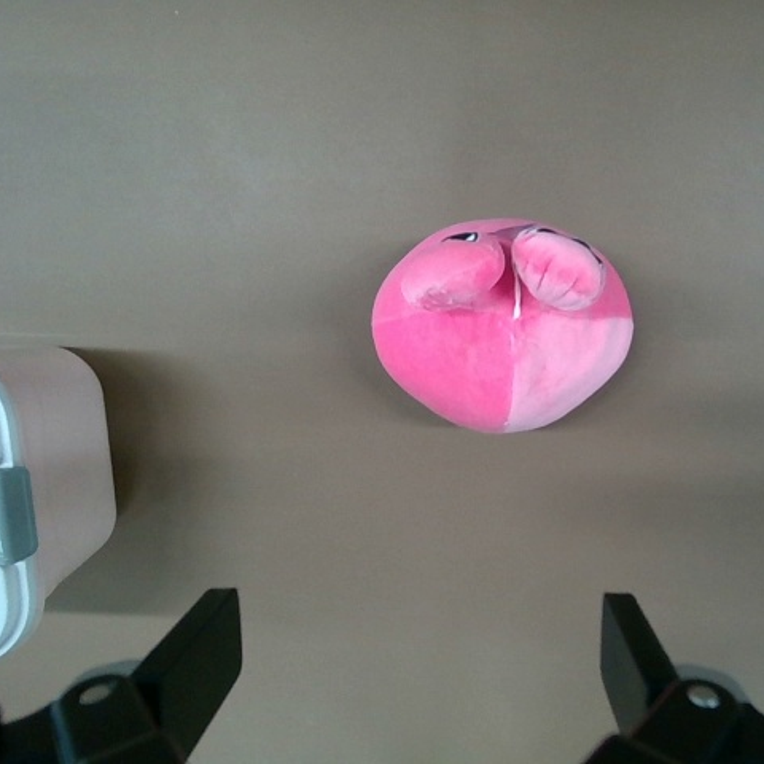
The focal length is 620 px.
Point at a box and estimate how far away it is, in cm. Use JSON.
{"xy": [21, 511], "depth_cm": 41.4}
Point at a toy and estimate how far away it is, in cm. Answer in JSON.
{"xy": [506, 323], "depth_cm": 37.7}
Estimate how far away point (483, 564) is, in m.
0.56
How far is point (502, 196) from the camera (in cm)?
49.9
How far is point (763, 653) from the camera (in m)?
0.56
